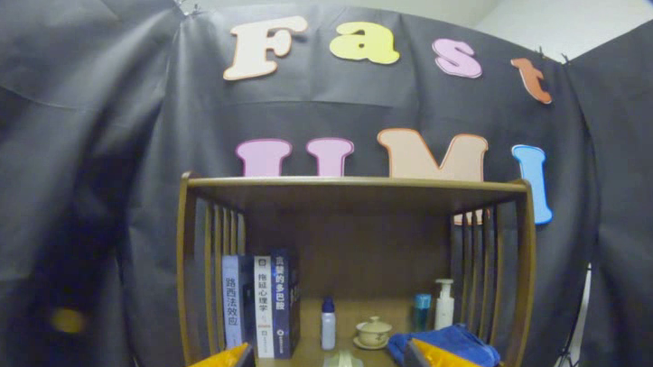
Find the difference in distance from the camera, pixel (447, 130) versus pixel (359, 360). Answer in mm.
about 408 mm
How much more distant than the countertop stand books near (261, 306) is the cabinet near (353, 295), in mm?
about 168 mm
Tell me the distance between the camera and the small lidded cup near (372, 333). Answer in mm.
about 559 mm
